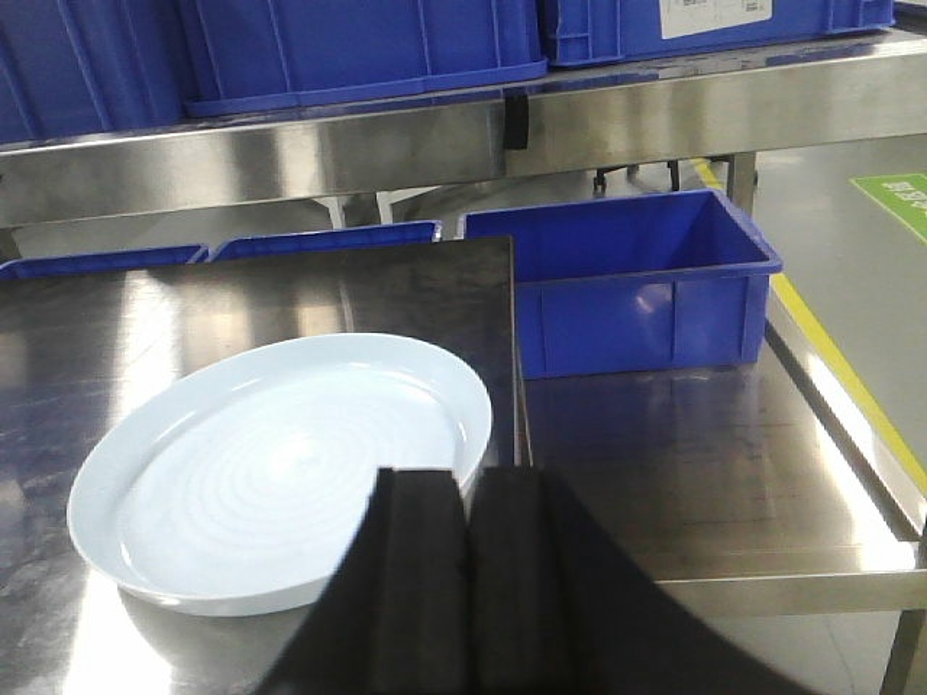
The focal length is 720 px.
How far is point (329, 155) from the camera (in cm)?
54.9
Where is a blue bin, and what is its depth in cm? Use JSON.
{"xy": [648, 281], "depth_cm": 105.5}
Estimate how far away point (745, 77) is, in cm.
49.8
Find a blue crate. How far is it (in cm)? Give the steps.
Pixel: (587, 32)
Edge pixels: (543, 33), (845, 33)
Size in pixels = 845 - 543 = 302 px
Actual size ~ 28.0 cm
Distance = focal length * actual size / size in pixels = 720 * 28.0 / 302 = 66.8 cm
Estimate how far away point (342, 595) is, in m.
0.085
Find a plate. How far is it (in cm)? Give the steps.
Pixel: (220, 503)
Edge pixels: (119, 582), (439, 347)
Size in pixels = sqrt((439 - 119)**2 + (582 - 347)**2) = 397 px
Actual size ~ 17.6 cm
Distance = focal length * actual size / size in pixels = 720 * 17.6 / 397 = 31.9 cm
